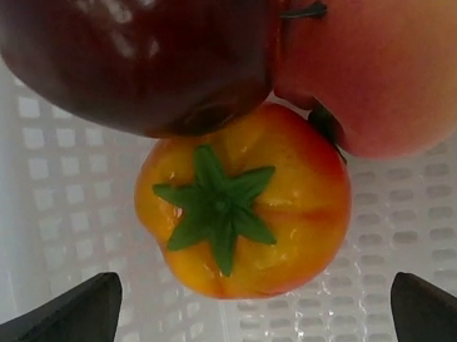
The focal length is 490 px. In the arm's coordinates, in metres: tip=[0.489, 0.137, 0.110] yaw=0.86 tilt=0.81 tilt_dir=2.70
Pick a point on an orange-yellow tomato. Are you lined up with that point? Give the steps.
Orange-yellow tomato: at (299, 201)
Spot straight below the gripper: (270, 272)
Error right in the image ≈ 0.010 m
Error up in the image ≈ 0.025 m
Image right, in the arm's axes = (cos(yaw), sin(yaw)) = (cos(0.86), sin(0.86)) = (0.652, 0.758)
Image up, in the arm's axes = (-sin(yaw), cos(yaw)) = (-0.758, 0.652)
Move = error right × image right + error up × image up = 0.010 × (0.652, 0.758) + 0.025 × (-0.758, 0.652) = (-0.012, 0.024) m
Goal = tip + move = (0.489, 0.137) + (-0.012, 0.024) = (0.477, 0.161) m
Distance to move = √((-0.012)² + 0.024²) = 0.027 m
Lined up (within 0.02 m)? 0.027 ≥ 0.02, so no
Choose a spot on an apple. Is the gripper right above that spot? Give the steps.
Apple: at (142, 23)
Spot straight below the gripper: (270, 272)
Error right in the image ≈ -0.018 m
Error up in the image ≈ 0.070 m
Image right, in the arm's axes = (cos(yaw), sin(yaw)) = (cos(0.86), sin(0.86)) = (0.652, 0.758)
Image up, in the arm's axes = (-sin(yaw), cos(yaw)) = (-0.758, 0.652)
Move = error right × image right + error up × image up = -0.018 × (0.652, 0.758) + 0.070 × (-0.758, 0.652) = (-0.065, 0.032) m
Goal = tip + move = (0.489, 0.137) + (-0.065, 0.032) = (0.424, 0.169) m
Distance to move = √((-0.065)² + 0.032²) = 0.072 m
Lined up (within 0.02 m)? 0.072 ≥ 0.02, so no
